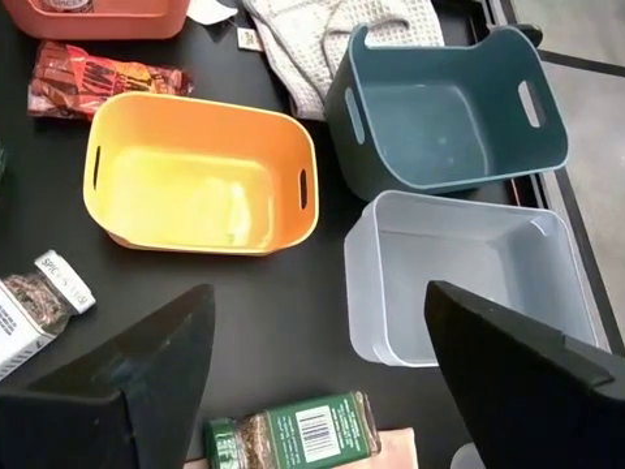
depth to the green-labelled jar @ 296,434 = 26.1 centimetres
the point at 621,149 depth value = 203.2 centimetres
depth reading for the point at 499,164 = 45.1 centimetres
farther from lens, the point at 203,279 or the point at 376,71 = the point at 376,71
